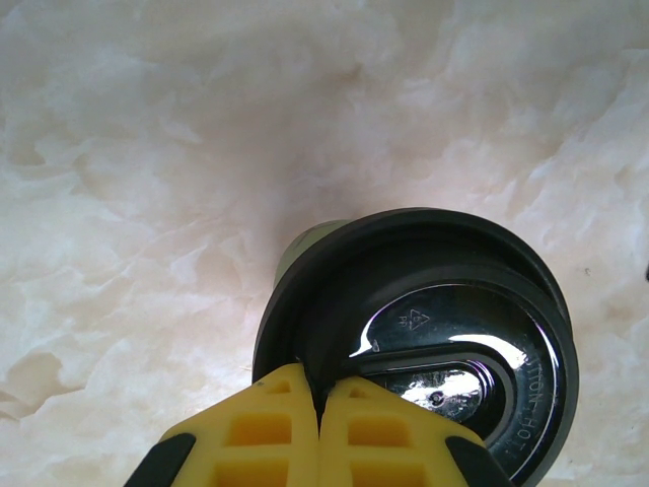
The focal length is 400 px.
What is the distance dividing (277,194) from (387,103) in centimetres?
7.2

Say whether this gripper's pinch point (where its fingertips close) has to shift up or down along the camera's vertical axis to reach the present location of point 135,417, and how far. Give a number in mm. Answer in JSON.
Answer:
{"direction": "down", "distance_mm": 54}

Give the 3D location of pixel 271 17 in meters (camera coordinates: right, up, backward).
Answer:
(-0.022, 0.106, -0.184)

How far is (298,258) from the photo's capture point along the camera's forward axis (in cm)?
9.7

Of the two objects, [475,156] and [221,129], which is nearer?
[221,129]

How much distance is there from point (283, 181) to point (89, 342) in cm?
12.4

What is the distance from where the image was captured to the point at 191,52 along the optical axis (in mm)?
181

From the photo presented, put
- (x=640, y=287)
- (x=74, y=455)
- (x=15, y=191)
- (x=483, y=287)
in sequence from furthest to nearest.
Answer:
(x=640, y=287), (x=74, y=455), (x=15, y=191), (x=483, y=287)

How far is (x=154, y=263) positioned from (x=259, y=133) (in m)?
0.081

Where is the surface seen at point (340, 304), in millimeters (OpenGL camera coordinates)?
(5, -13, -86)

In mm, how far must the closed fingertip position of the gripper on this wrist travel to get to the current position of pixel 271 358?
15

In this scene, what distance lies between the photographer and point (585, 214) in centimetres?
22.8

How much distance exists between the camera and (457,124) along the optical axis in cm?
20.7

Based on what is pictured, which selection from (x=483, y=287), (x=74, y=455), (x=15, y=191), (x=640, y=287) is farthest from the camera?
(x=640, y=287)

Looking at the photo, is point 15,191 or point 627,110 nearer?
point 15,191

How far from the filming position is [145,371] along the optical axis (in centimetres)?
20.2

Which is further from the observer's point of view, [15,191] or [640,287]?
[640,287]

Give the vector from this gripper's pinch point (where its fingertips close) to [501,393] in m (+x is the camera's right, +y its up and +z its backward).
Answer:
(0.045, -0.002, -0.005)

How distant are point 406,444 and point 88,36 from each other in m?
0.201

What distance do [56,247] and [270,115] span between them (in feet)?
0.388

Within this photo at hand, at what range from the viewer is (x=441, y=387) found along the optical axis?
0.317 ft

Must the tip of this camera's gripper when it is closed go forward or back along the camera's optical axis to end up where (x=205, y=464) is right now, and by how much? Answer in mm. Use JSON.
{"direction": "back", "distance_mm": 37}

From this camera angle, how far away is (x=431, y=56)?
199mm

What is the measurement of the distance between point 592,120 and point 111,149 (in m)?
0.252

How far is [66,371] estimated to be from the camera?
0.641 feet

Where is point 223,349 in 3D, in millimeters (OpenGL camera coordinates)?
(-49, -53, -207)

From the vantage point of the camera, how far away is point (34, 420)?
19.7 cm
